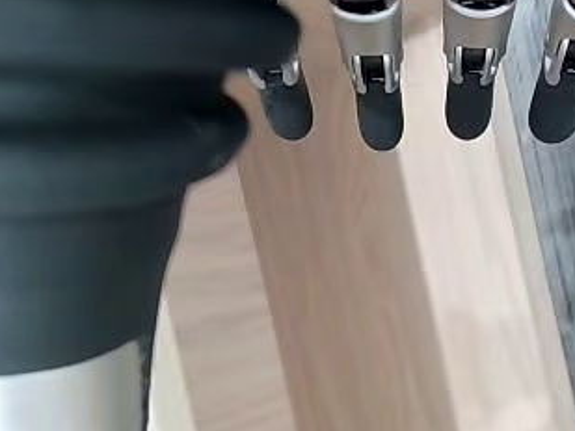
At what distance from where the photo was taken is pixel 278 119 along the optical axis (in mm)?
188

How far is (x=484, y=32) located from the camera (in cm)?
14.9

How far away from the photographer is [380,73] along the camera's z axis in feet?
0.52

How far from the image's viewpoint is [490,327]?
0.56 m

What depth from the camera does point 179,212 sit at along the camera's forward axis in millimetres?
66

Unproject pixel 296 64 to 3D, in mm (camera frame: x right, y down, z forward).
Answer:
(3, -39, 160)

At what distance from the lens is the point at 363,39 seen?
0.14 m

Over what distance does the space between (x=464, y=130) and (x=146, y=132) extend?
166 millimetres

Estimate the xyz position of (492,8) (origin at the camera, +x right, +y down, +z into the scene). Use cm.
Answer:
(4.8, -4.9, 14.0)

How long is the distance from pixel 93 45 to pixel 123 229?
0.056 ft

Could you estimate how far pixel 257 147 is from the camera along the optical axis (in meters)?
0.75

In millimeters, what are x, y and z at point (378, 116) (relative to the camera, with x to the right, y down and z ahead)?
(28, -30, 180)

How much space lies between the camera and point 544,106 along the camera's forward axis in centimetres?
16.9

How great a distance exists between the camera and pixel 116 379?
0.206 feet

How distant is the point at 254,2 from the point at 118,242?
0.03 metres
